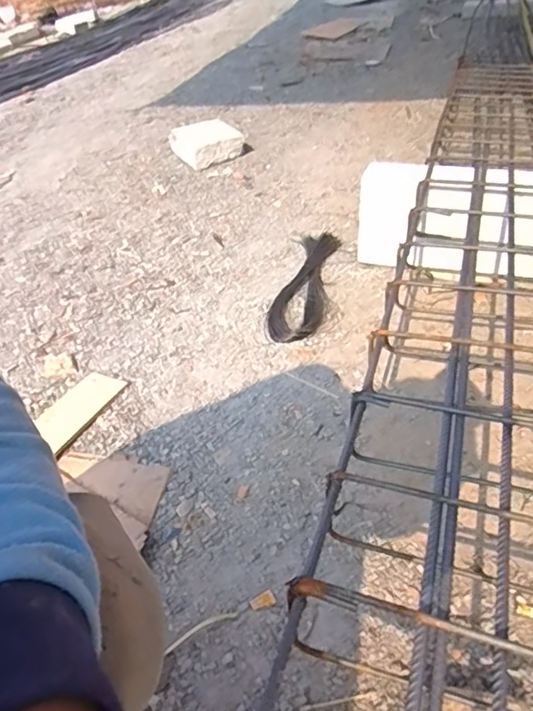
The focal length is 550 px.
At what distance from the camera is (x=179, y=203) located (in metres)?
1.588

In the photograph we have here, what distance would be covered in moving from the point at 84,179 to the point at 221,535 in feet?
4.710

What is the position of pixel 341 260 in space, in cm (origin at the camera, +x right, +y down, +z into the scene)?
(17.4, -22.2, 128.1)

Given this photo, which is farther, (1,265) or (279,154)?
(279,154)

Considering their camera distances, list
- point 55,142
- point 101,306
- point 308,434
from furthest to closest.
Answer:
point 55,142
point 101,306
point 308,434

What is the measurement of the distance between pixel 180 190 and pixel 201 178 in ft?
0.331

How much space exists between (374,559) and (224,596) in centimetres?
19.3

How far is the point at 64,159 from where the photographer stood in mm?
1940

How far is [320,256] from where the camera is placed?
4.202 feet

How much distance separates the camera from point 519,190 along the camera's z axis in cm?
105.3

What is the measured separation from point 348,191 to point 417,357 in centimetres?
76.3

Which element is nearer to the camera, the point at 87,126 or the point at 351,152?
the point at 351,152

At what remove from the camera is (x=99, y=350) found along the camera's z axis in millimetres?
1087

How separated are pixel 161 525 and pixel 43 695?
0.650m

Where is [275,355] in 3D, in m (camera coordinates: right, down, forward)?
(0.018, -0.001, 1.029)

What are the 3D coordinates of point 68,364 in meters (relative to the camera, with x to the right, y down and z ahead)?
(-0.376, 0.016, 1.043)

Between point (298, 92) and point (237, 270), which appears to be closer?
point (237, 270)

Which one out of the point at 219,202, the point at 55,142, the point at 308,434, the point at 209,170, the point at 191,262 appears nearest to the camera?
the point at 308,434

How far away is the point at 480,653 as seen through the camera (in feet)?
1.934

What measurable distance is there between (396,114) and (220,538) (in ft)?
6.122

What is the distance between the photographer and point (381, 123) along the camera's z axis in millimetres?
2023

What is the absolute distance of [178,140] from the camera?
74.03 inches

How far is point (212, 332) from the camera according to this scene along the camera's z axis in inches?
43.64
